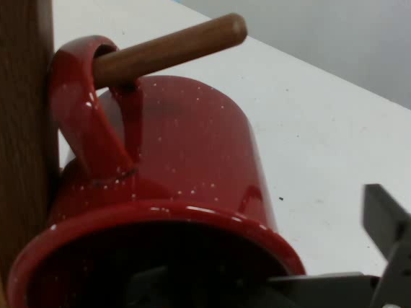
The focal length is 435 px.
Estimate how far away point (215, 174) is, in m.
0.14
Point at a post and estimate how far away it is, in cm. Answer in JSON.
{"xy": [11, 112], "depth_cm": 13.0}
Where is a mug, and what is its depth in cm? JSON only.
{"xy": [188, 156], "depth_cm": 14.3}
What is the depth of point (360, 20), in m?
0.78
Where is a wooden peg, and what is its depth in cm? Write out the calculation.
Pixel: (165, 47)
Edge pixels: (93, 75), (245, 26)
Size in the image = sqrt((245 - 93)**2 + (75 - 26)**2) = 160 px
True size ~ 4.8 cm
Depth = focal length * true size / size in the image = 435 * 4.8 / 160 = 13.1 cm
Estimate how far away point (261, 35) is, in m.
0.87
